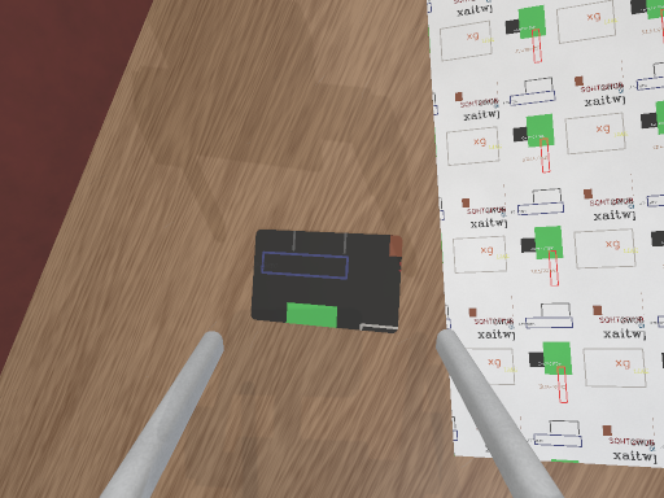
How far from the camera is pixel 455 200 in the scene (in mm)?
169

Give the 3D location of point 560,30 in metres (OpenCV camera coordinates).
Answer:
(0.119, -0.113, 0.163)

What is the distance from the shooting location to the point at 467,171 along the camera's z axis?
16.9 cm

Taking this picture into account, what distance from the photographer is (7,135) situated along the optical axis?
0.43m

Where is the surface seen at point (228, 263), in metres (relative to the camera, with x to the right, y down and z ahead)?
(-0.063, 0.009, 0.192)

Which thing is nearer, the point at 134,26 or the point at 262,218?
the point at 262,218

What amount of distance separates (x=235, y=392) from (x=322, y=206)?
12.2 centimetres

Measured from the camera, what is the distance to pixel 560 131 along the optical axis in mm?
161

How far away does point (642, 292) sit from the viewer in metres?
0.15

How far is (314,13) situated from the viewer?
187 mm

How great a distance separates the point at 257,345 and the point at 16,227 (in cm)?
54.7

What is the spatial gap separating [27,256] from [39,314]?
1.426 ft

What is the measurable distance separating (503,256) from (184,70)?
0.22 m

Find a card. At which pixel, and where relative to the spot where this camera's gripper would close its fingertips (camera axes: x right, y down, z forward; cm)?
[327, 279], offset (-0.2, -2.3, 4.1)

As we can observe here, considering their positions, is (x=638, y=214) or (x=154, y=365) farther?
(x=154, y=365)

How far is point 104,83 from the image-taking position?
51.9cm

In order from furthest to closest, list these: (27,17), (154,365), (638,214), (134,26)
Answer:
(134,26)
(27,17)
(154,365)
(638,214)

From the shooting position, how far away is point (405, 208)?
17.4 cm
